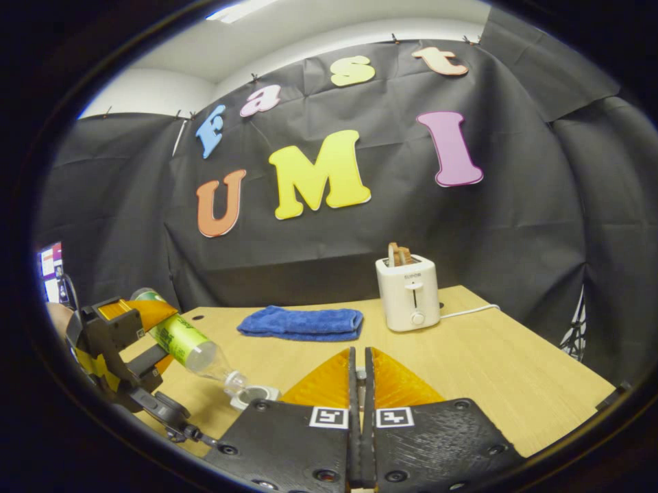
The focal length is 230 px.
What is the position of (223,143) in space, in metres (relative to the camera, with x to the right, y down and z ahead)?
(-0.566, -0.593, 0.921)

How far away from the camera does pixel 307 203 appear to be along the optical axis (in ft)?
2.43

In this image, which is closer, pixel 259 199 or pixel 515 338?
pixel 515 338

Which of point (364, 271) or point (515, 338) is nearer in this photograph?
point (515, 338)

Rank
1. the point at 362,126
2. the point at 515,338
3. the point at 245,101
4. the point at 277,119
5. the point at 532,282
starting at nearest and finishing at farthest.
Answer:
the point at 515,338, the point at 532,282, the point at 362,126, the point at 277,119, the point at 245,101

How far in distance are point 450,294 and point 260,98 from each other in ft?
4.36

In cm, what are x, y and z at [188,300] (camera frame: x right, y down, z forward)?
(-75.0, 30.2, 94.2)

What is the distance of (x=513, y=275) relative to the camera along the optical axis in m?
0.51

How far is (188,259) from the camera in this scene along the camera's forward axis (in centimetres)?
91.4

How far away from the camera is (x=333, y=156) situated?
0.71m

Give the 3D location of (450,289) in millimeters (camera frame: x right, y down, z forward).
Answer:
(383, 156, 610)

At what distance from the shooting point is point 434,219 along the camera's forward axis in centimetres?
59.5

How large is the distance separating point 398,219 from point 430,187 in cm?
14.8

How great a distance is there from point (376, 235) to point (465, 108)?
1.965 ft

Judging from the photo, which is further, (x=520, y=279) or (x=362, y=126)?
(x=362, y=126)

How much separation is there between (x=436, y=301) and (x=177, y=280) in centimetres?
115.3

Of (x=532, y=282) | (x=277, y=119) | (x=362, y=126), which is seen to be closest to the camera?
(x=532, y=282)

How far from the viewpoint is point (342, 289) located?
704mm

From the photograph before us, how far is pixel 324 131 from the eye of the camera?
732 millimetres

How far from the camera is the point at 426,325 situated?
1.345 ft

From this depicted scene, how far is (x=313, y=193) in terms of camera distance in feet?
2.41

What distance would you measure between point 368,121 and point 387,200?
363 mm

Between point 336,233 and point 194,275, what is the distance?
752mm
